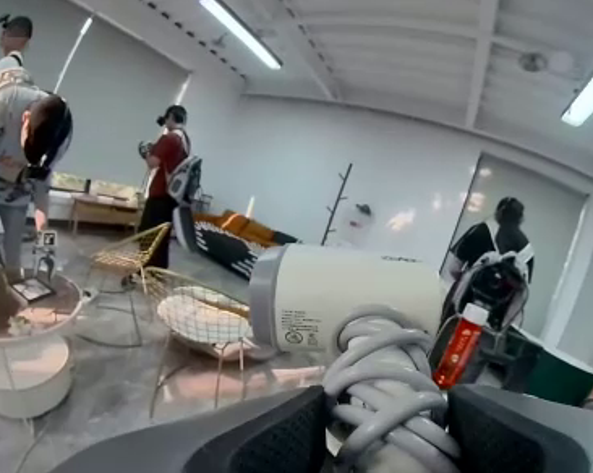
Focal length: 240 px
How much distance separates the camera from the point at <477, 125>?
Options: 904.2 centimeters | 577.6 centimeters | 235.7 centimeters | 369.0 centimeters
235.7 centimeters
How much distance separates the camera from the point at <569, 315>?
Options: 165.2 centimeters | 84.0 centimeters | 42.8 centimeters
165.2 centimeters
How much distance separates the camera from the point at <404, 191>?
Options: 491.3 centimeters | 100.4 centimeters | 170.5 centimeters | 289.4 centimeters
289.4 centimeters
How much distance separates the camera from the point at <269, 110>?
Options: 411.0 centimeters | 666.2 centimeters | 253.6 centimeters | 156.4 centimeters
411.0 centimeters
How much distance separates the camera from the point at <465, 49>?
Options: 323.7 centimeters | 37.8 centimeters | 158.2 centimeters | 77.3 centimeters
158.2 centimeters
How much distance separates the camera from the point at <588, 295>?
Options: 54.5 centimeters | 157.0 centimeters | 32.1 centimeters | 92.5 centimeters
157.0 centimeters
